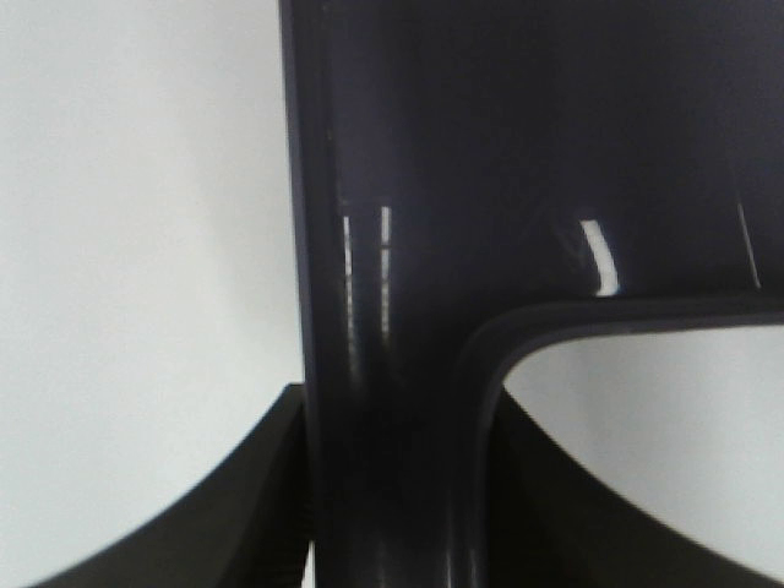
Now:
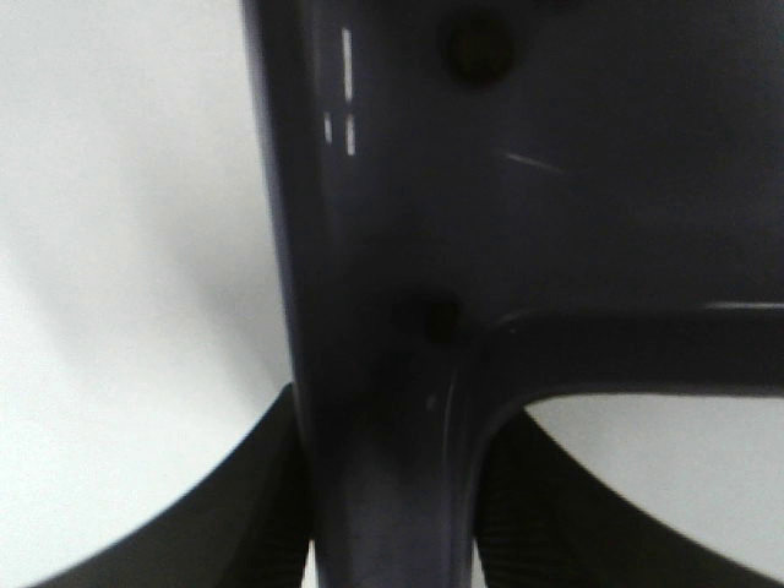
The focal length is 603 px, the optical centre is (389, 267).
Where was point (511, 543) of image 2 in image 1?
on the gripper
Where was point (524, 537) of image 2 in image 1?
on the gripper
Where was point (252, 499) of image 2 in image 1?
on the gripper
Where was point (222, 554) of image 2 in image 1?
on the gripper
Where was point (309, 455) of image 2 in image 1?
on the gripper
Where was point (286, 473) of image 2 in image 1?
on the gripper
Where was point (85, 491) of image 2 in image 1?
hidden
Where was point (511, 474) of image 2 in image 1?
on the gripper
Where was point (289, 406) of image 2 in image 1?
on the gripper
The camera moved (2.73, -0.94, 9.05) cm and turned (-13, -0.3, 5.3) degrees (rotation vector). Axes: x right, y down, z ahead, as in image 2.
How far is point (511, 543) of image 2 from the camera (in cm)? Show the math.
In image 1: it moves with the camera, so can't triangulate
Depth ≈ 9.0 cm
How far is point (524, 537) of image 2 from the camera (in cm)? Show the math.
In image 1: it moves with the camera, so can't triangulate
Depth ≈ 8.2 cm
